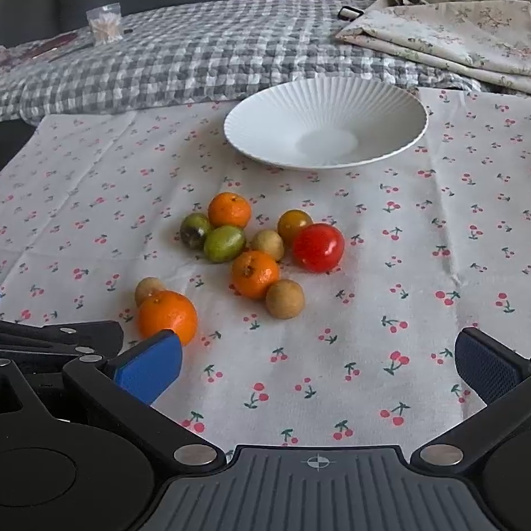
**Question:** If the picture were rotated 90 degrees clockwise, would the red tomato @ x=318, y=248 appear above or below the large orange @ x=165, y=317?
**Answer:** below

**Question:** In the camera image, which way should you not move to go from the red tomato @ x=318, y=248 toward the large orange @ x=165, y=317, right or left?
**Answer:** right

